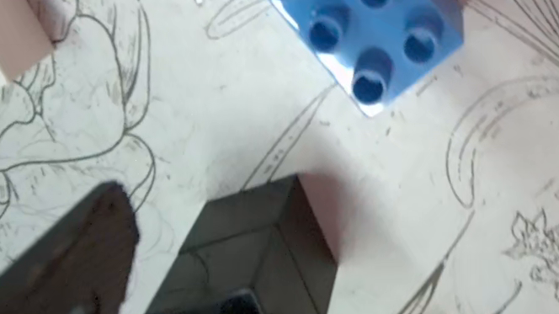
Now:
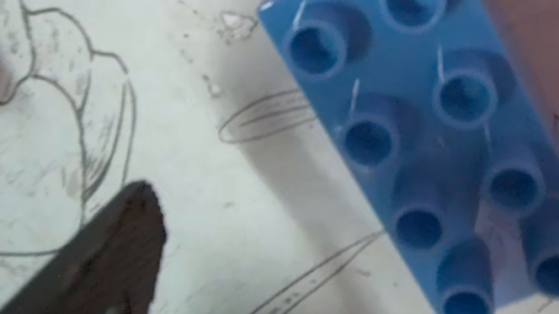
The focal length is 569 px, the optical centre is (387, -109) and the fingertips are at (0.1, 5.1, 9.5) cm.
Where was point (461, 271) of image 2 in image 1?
[361, 65]
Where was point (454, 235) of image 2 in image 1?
[351, 41]
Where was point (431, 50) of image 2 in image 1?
out of view
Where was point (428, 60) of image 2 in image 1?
out of view
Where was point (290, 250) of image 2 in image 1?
[270, 115]
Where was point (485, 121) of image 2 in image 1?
out of view
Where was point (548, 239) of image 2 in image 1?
[405, 26]
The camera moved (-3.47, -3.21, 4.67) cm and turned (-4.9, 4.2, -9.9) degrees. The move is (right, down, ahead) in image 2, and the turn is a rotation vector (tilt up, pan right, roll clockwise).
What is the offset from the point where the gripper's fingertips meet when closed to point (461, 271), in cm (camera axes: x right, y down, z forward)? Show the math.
In image 1: (361, 65)
Lens distortion: small
Without the rotation = (361, 65) rotated by (4.9, -4.2, 9.9) degrees = (295, 4)
Parallax in y = 4 - 271 = -267 px
Pixels from centre = 4 - (-109) = 113 px
Depth = (focal length · move down - pixels from centre · move ahead) / parallax = (569 · (-3.21) - 113 · 4.67) / (-267) = (-1826.49 - 527.71) / (-267) = -2354.2 / (-267) = 8.8 cm
Right of the camera ≈ 1.2 cm
Down from the camera ≈ 5.5 cm
Offset = (right, down, depth) - fingertips = (1.2, 5.5, 8.8) - (0.1, 5.1, 9.5) = (1.1, 0.4, -0.7) cm
If I closed now, would that point be between the fingertips? yes
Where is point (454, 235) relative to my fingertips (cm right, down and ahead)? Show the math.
In image 1: (351, 41)
Lens distortion: small
Without the rotation = (351, 41) rotated by (4.9, -4.2, 9.9) degrees = (289, -21)
Parallax in y = -21 - 235 = -256 px
Pixels from centre = -21 - (-109) = 88 px
Depth = (focal length · move down - pixels from centre · move ahead) / parallax = (569 · (-3.21) - 88 · 4.67) / (-256) = (-1826.49 - 410.96) / (-256) = -2237.45 / (-256) = 8.7 cm
Right of the camera ≈ 1.0 cm
Down from the camera ≈ 4.9 cm
Offset = (right, down, depth) - fingertips = (1.0, 4.9, 8.7) - (0.1, 5.1, 9.5) = (0.9, -0.2, -0.8) cm
If I closed now, would that point be between the fingertips? yes
